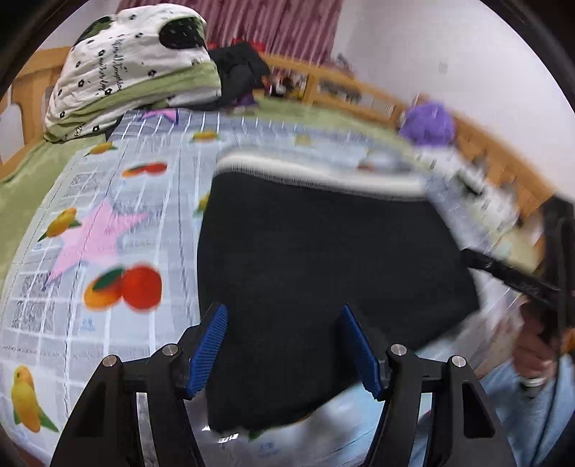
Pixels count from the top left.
Of the point at <181, 151> and the point at <314, 390>, which lies nearer to the camera?
the point at <314, 390>
Camera-to-point at <128, 253> range, in millimetres?
190 mm
Estimate the camera's range to the point at <437, 101>. Use millimetres.
988 mm
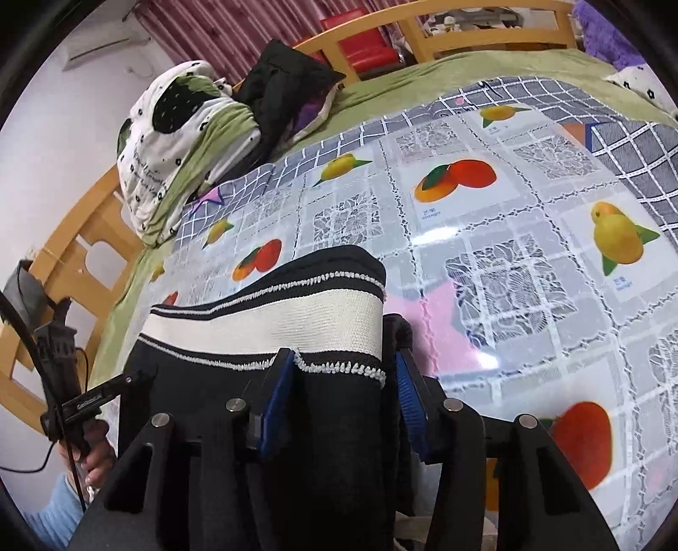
Of the point at <295, 197> and the point at <223, 191>, which lies nearer to the camera?
the point at <295, 197>
Camera-to-point at <140, 220> range, in millimetres?
694 mm
Estimate the camera's range to the point at <166, 421>. Use millimetres.
61 mm
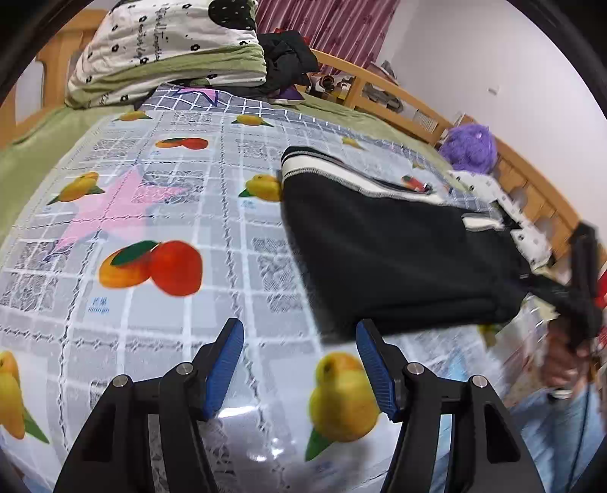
Of the point at <231, 133> and the point at <151, 357>, which lies nearer to the camera?
the point at <151, 357>
Camera-to-point at <331, 277> range, in millimetres?
172 mm
Estimate the camera's range to the point at <226, 333>. Use millimetres.
100 mm
